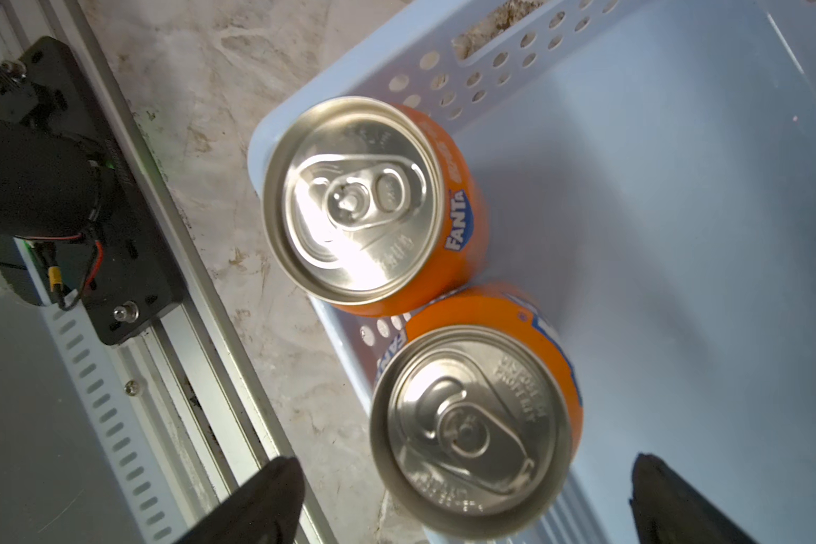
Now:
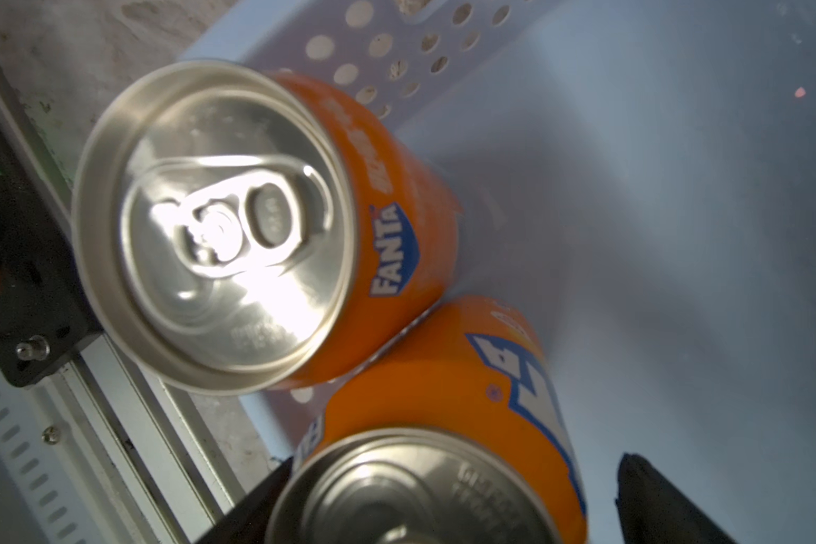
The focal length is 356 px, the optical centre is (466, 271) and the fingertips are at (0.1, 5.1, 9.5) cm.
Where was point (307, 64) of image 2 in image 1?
[388, 94]
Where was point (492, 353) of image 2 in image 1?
[519, 301]
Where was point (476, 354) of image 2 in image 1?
[509, 299]
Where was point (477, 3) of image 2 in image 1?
[512, 52]
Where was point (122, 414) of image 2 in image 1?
[191, 374]
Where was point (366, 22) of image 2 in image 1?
[433, 66]
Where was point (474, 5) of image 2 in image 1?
[509, 53]
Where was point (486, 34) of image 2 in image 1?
[516, 73]
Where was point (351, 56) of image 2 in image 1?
[417, 89]
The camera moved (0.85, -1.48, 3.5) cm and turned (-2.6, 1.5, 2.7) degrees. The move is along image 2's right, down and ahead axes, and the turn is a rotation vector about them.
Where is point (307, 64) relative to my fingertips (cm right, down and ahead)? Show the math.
In image 1: (388, 94)
Lens distortion: small
Corrected for the turn = (388, 94) rotated by (2.6, -1.5, -2.7) degrees = (367, 76)
Disparity in x = 367 − 307 = 60 px
Pixels from centre = 367 − 466 = -99 px
Depth = (focal length × move right − pixels from centre × move ahead) / disparity = (356 × 0.85 − (-99) × 3.5) / 60 = (302.6 − (-346.5)) / 60 = 649.1 / 60 = 10.8 cm
Right of the camera ≈ -4.8 cm
Down from the camera ≈ -5.9 cm
Offset = (right, down, depth) − fingertips = (-4.8, -5.9, 10.8) − (0.1, 5.1, 9.5) = (-4.9, -11.0, 1.3) cm
Would the fingertips close on that exact spot? no
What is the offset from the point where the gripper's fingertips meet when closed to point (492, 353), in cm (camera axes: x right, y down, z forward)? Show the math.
In image 1: (519, 301)
Lens distortion: small
Corrected for the turn = (519, 301) rotated by (2.6, -1.5, -2.7) degrees = (510, 282)
Disparity in y = 282 − 353 = -71 px
Pixels from centre = 282 − 271 = 11 px
Depth = (focal length × move down − pixels from centre × move ahead) / disparity = (356 × (-1.48) − 11 × 3.5) / (-71) = (-526.88 − 38.5) / (-71) = -565.38 / (-71) = 8.0 cm
Right of the camera = (x − centre x) × depth / focal length = (492 − 466) × 8.0 / 356 = 0.6 cm
Down from the camera = (y − centre y) × depth / focal length = (353 − 271) × 8.0 / 356 = 1.8 cm
Offset = (right, down, depth) − fingertips = (0.6, 1.8, 8.0) − (0.1, 5.1, 9.5) = (0.5, -3.3, -1.5) cm
Would the fingertips close on that exact spot? no
